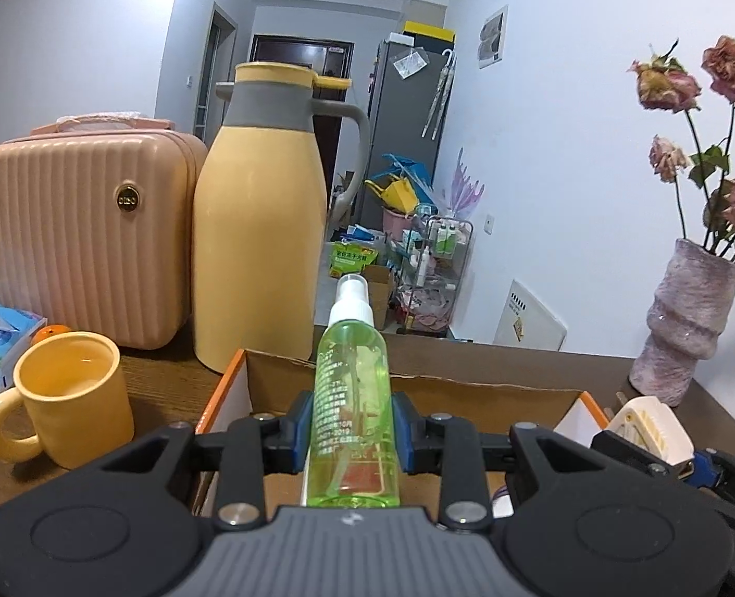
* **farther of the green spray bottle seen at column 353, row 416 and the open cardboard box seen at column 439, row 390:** the open cardboard box
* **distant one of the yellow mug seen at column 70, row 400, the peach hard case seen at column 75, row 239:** the peach hard case
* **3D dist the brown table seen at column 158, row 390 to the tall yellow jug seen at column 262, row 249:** 18 cm
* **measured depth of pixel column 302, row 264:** 38 cm
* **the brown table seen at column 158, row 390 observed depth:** 34 cm
